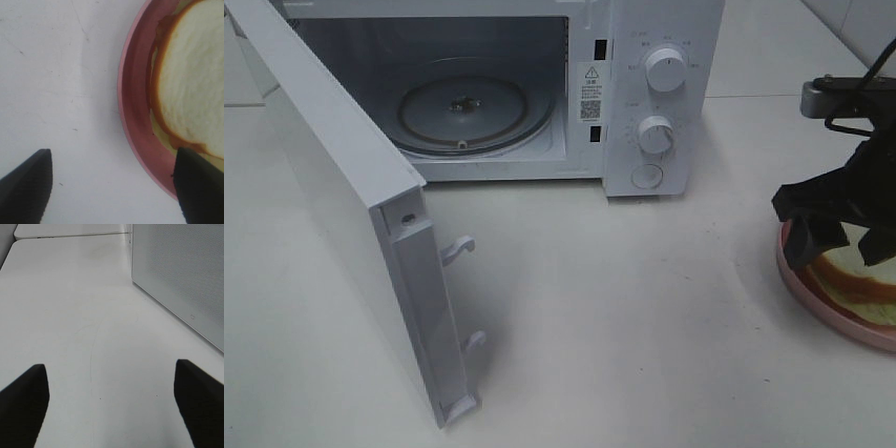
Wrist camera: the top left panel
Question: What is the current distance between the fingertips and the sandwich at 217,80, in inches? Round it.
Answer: Approx. 3 in

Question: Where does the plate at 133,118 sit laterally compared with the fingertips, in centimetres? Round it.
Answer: Right 2 cm

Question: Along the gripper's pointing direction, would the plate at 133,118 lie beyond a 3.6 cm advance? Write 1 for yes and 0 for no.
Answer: 1

